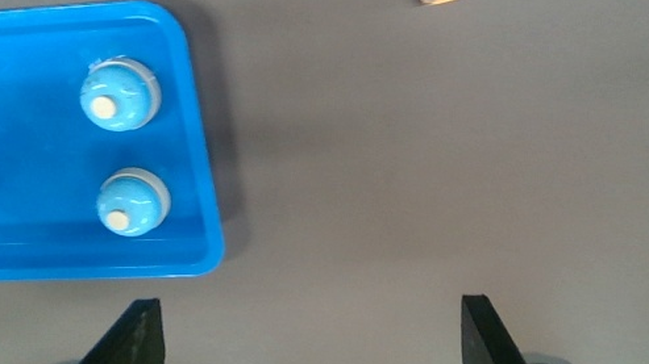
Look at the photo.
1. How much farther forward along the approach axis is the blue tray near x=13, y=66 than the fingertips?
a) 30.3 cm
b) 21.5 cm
a)
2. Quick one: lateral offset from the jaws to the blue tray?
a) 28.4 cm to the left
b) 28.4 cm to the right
a)
